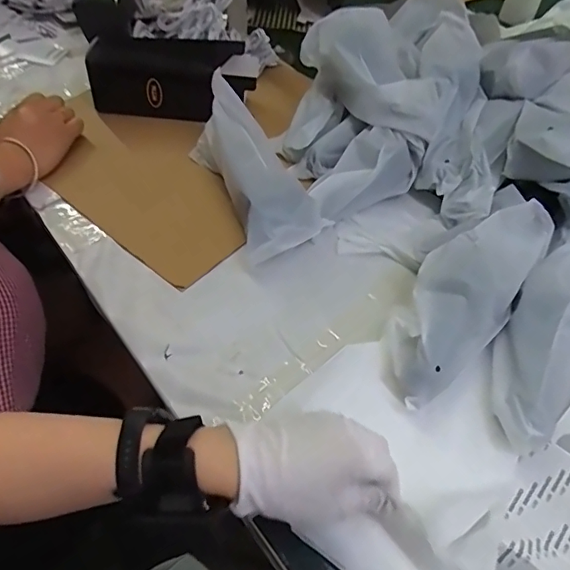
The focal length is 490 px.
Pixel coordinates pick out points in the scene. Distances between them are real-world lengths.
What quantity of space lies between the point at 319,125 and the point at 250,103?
0.17 metres

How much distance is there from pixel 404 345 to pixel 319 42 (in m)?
0.42

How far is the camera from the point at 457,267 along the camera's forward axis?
0.46 meters

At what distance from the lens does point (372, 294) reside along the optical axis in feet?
1.69

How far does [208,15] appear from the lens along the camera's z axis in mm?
796

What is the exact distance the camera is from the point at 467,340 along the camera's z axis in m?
0.43

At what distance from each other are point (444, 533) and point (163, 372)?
263 mm

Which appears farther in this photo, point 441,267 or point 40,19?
point 40,19

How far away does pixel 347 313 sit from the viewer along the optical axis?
1.634 feet

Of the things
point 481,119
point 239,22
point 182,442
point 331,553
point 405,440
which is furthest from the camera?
point 239,22

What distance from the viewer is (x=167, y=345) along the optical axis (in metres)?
0.46

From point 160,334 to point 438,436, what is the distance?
27.0 centimetres

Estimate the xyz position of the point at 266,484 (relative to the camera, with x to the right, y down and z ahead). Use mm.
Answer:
(-12, 126, 309)

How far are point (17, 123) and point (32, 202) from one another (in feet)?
0.37

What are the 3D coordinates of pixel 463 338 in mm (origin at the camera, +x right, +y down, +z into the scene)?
(157, 47, 429)

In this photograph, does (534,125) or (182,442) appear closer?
(182,442)

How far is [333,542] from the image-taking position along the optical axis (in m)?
0.36

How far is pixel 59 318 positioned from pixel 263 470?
31.74 inches

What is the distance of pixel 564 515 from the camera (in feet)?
1.25

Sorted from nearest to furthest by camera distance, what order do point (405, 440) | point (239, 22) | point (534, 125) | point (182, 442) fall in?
point (182, 442) < point (405, 440) < point (534, 125) < point (239, 22)

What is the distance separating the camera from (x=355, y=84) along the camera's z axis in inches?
23.30

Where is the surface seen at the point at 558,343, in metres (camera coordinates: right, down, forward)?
(0.230, 0.049, 0.410)

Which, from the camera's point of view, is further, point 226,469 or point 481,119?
point 481,119
